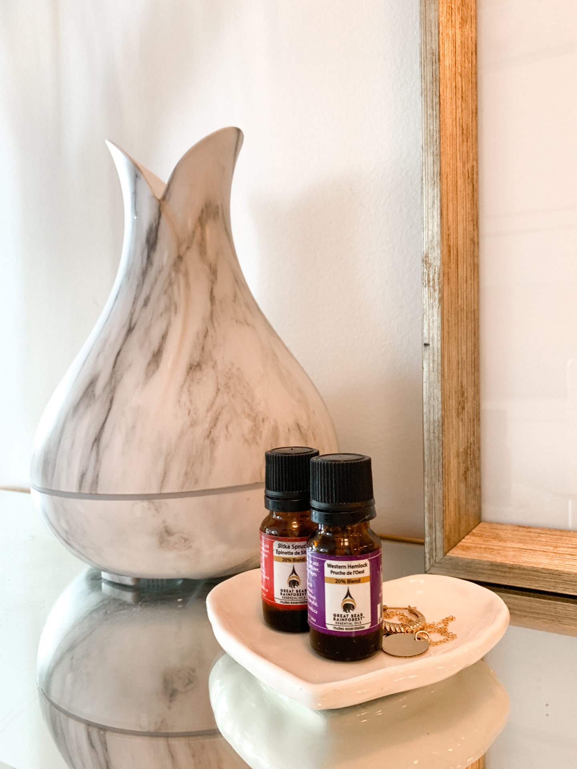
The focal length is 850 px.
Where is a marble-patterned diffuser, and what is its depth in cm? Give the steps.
Location: (172, 392)
Edges: (151, 576), (206, 137)
Apparent size = √((206 − 151)² + (576 − 137)²) = 442 px
Real size ≈ 19.1 cm
Depth = focal length × real size ÷ apparent size = 850 × 19.1 ÷ 442 = 36.7 cm
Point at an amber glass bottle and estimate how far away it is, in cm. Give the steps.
Location: (344, 560)
Edges: (341, 453), (347, 661)
Apparent size = √((347 − 341)² + (661 − 453)²) = 208 px
Real size ≈ 7.0 cm
Depth = focal length × real size ÷ apparent size = 850 × 7.0 ÷ 208 = 28.6 cm
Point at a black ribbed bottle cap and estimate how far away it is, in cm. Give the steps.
Location: (341, 489)
Edges: (341, 453), (341, 525)
Apparent size = 525 − 453 = 72 px
Real size ≈ 2.4 cm
Depth = focal length × real size ÷ apparent size = 850 × 2.4 ÷ 72 = 28.3 cm
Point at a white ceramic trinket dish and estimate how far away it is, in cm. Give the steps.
Location: (370, 673)
Edges: (222, 647), (504, 631)
Apparent size = √((504 − 222)² + (647 − 631)²) = 282 px
Real size ≈ 9.8 cm
Depth = focal length × real size ÷ apparent size = 850 × 9.8 ÷ 282 = 29.5 cm
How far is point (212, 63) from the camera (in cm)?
53.7
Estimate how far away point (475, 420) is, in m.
0.421
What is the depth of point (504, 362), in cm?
42.0
